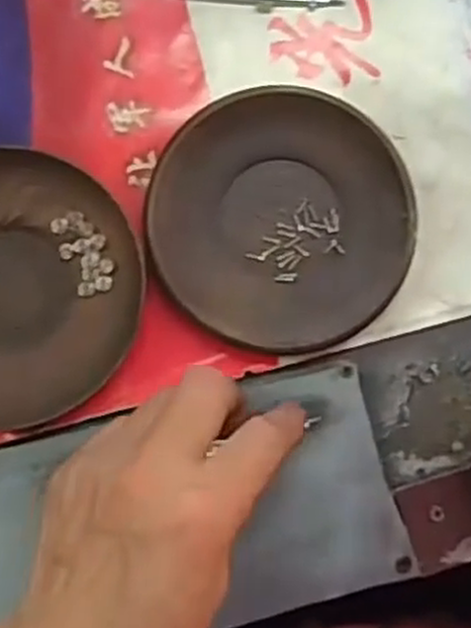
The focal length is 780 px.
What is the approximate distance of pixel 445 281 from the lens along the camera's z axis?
34.6cm

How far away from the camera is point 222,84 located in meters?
0.352

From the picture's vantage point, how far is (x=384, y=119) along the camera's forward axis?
34.8 cm

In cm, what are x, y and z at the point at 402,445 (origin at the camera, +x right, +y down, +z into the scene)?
(7.4, 5.7, 35.1)

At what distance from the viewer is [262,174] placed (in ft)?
1.128

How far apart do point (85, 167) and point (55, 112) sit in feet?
0.095

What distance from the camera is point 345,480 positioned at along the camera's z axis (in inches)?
13.51

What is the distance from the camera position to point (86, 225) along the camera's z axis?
1.131 feet

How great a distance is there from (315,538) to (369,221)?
136 millimetres

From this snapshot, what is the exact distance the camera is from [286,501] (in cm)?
34.4

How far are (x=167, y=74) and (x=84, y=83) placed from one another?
0.123ft

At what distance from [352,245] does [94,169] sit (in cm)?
12.0

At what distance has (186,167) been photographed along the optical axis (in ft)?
1.106

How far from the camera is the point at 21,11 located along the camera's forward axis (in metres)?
0.351

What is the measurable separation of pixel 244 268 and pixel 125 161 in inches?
2.86

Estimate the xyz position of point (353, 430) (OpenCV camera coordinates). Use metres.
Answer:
(0.052, 0.049, 0.344)

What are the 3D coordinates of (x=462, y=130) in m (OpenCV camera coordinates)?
(0.105, -0.086, 0.348)

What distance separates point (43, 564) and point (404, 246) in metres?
0.185
